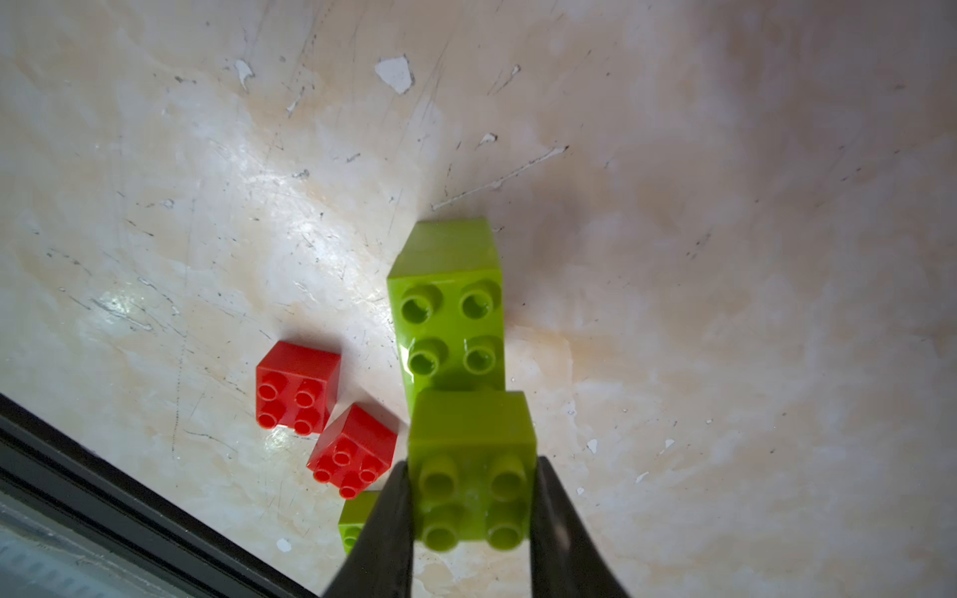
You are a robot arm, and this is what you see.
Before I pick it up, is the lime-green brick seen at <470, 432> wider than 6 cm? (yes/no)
No

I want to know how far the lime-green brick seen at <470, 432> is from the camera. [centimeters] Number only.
8.2

